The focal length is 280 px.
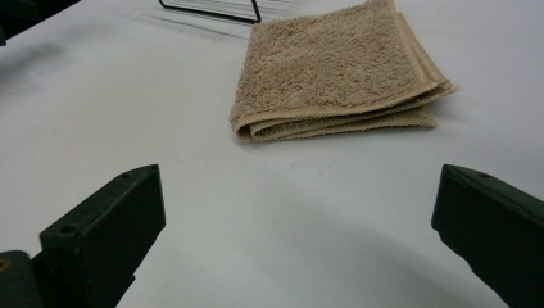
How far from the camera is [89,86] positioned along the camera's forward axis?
306 millimetres

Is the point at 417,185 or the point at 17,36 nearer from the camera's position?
the point at 417,185

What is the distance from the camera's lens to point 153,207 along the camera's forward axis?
84 mm

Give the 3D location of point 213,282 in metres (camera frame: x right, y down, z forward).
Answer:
(-0.029, 0.064, 0.137)

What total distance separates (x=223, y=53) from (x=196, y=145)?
119 mm

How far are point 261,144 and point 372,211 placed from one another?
8.3 cm

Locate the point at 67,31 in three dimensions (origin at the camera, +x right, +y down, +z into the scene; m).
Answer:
(-0.330, -0.198, 0.447)

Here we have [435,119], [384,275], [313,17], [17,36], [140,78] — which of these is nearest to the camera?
[384,275]

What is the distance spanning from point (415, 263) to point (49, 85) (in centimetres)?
41.6

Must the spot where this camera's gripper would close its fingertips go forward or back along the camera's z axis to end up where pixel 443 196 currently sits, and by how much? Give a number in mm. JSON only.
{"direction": "back", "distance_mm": 29}

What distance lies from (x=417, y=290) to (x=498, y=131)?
0.100m

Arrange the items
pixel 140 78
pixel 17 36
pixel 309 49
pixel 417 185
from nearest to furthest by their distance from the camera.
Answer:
pixel 417 185 → pixel 309 49 → pixel 140 78 → pixel 17 36

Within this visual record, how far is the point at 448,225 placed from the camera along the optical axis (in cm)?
8.3

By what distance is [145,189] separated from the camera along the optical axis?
0.263ft

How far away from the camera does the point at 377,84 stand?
17.1 centimetres

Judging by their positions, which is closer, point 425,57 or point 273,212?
point 273,212

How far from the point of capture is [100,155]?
0.223 m

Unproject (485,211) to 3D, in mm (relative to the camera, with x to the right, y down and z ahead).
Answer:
(54, 14, 70)

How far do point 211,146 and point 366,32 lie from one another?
0.467ft

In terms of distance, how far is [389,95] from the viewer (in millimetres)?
159

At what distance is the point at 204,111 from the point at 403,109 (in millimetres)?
146

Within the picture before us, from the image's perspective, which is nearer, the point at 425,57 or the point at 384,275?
the point at 384,275

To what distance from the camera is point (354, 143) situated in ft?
0.554

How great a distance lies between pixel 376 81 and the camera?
174mm

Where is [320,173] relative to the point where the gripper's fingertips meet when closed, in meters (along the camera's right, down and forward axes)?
(0.019, 0.005, 0.049)

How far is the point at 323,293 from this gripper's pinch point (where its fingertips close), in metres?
0.057

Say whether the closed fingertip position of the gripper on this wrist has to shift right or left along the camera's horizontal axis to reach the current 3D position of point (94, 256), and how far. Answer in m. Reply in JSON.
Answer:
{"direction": "left", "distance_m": 0.047}
